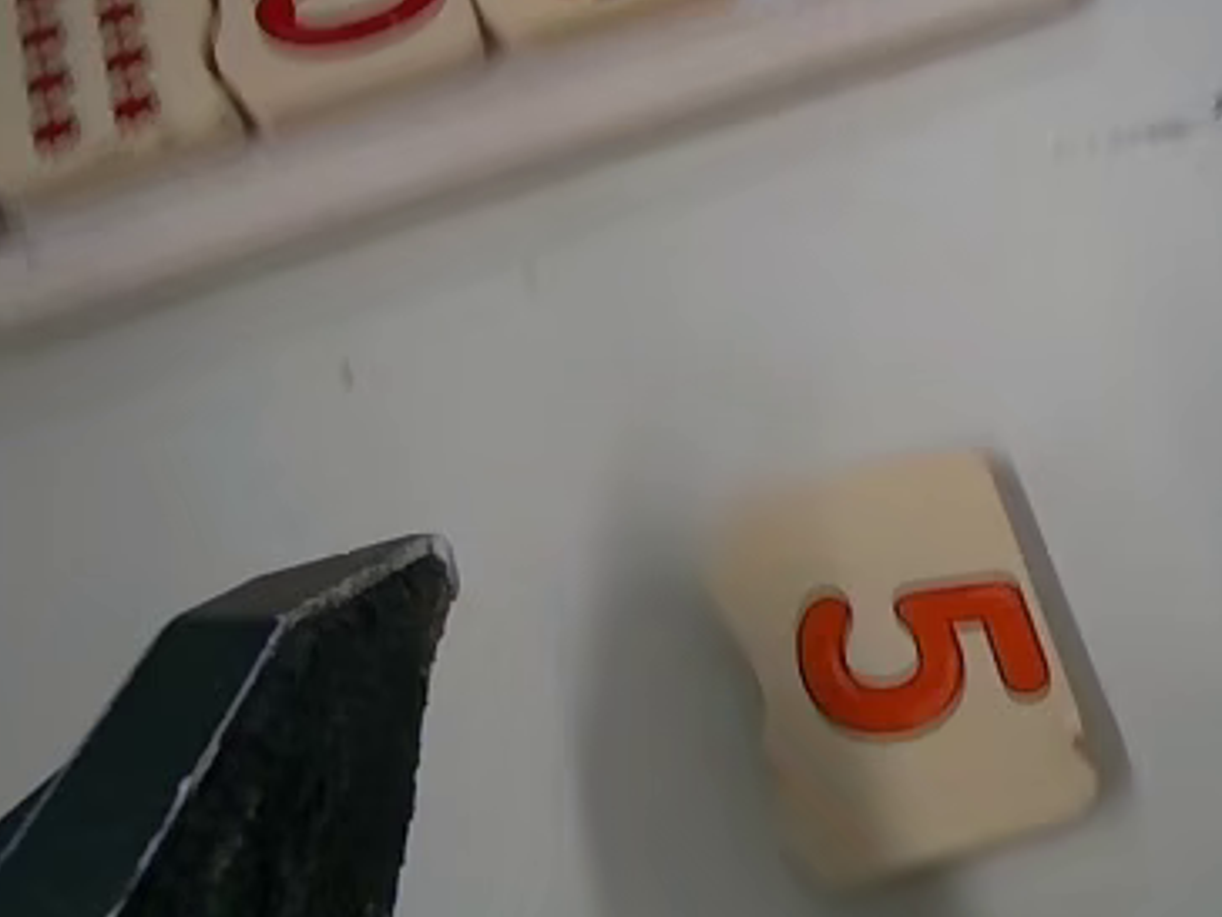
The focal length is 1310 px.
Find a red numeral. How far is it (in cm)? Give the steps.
Position in the image: (908, 703)
Edges: (917, 594), (929, 728)
Span in the image = √((929 - 917)² + (728 - 594)²) = 135 px
True span ≈ 1.2 cm
Depth = focal length · true span / span in the image = 1310 · 1.2 / 135 = 11.6 cm
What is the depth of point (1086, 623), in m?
0.120
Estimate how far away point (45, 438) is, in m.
0.130
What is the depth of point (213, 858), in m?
0.064
